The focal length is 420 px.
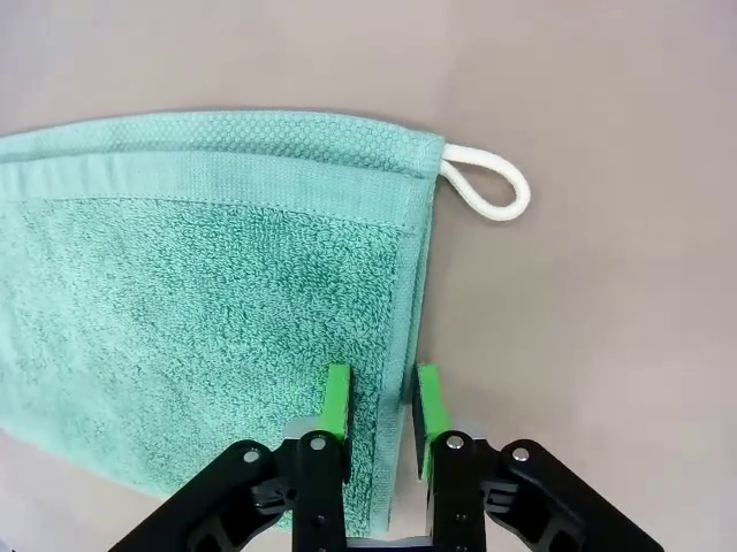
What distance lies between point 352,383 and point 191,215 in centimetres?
8.4

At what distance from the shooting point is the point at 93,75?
12.8cm

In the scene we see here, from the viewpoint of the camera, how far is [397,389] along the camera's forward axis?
14.7 centimetres

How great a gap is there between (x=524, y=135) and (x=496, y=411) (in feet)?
0.345

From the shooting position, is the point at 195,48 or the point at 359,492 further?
the point at 359,492

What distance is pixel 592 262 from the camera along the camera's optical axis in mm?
134

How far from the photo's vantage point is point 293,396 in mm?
156

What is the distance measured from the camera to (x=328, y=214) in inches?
5.25

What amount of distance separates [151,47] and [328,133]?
8.1 centimetres

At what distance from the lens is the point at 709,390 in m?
0.145

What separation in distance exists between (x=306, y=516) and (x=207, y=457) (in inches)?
4.34

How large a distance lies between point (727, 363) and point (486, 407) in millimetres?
122

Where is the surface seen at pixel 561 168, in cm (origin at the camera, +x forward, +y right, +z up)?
(12.6, 6.4, 3.9)

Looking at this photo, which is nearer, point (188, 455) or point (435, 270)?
point (435, 270)

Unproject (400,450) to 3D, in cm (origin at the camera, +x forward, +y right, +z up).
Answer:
(16.0, 1.2, -6.7)

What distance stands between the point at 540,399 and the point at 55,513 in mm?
375

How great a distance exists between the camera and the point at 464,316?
0.478 feet

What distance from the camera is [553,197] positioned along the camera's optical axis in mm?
129

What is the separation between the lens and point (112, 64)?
0.416ft

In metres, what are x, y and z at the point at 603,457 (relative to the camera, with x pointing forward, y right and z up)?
(0.161, 0.108, -0.079)
